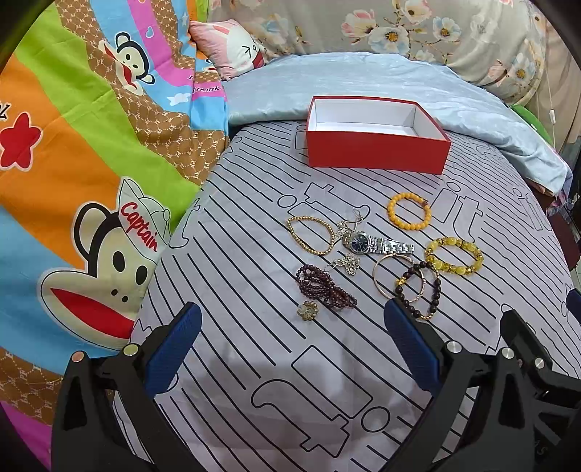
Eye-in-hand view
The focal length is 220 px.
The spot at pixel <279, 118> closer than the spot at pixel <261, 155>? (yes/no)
No.
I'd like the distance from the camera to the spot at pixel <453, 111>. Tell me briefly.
Looks like 40.9 cm.
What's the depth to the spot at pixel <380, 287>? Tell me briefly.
21.4 cm or so.
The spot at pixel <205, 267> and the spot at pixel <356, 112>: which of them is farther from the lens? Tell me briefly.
The spot at pixel <356, 112> is farther.
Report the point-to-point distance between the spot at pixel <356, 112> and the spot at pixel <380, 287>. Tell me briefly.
I'd say 37.8 cm.
